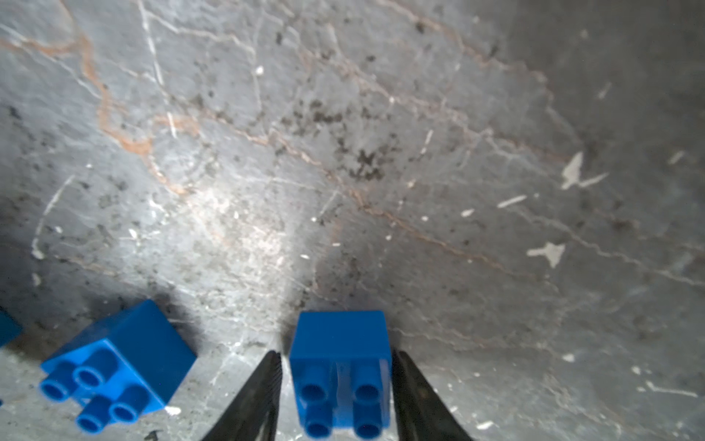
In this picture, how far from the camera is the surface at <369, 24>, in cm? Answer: Roughly 6.2 centimetres.
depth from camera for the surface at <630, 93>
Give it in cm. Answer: Its depth is about 6.4 centimetres.
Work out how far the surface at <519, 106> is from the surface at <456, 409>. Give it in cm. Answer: I get 11.3 centimetres.
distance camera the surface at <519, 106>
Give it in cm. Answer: 6.6 centimetres.
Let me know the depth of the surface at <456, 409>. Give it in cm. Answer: 10.8 centimetres from the camera.
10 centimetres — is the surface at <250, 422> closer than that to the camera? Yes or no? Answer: yes
